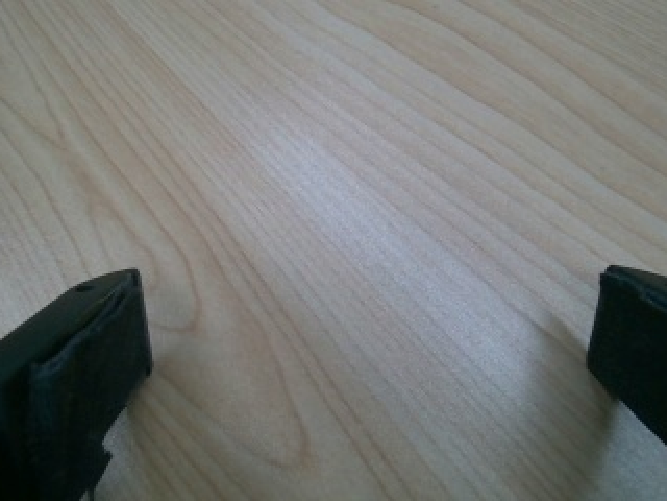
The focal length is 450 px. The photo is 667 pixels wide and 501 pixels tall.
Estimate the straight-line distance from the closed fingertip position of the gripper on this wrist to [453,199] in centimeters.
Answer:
3.0

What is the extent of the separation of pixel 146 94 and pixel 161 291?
0.205 feet

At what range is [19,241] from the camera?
4.23 inches

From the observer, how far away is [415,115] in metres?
0.127

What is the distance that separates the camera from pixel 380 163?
11.9 centimetres

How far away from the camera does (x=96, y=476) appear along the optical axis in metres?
0.066

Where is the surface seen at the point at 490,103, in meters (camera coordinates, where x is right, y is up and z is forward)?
(0.045, 0.042, 0.129)

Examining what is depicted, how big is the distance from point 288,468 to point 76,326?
0.048m

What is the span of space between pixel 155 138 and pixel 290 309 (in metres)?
0.062

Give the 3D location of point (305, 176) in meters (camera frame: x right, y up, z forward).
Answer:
(-0.007, 0.019, 0.117)

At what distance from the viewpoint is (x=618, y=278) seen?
76 mm

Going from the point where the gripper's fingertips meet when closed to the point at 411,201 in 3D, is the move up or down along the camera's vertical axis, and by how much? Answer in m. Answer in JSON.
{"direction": "up", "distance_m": 0.019}

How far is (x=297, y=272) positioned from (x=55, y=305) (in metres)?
0.050

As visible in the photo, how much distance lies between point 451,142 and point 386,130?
0.058 ft

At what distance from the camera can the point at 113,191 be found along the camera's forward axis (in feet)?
0.375

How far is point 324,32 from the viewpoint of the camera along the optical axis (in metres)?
0.142

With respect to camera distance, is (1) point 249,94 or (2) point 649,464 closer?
(2) point 649,464

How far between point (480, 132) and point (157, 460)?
11.0 cm

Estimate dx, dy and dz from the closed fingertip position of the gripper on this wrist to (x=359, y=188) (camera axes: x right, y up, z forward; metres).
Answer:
(0.000, 0.022, 0.003)

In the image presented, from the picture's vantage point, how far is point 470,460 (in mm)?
87

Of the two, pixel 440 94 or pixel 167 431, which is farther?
pixel 440 94

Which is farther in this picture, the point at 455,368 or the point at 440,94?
the point at 440,94

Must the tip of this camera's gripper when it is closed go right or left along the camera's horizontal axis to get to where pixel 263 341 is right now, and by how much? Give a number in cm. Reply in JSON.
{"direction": "left", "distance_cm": 2.2}

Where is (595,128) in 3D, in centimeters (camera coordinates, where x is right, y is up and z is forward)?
(7.2, 3.4, 12.6)

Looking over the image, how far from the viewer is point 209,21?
0.144 metres
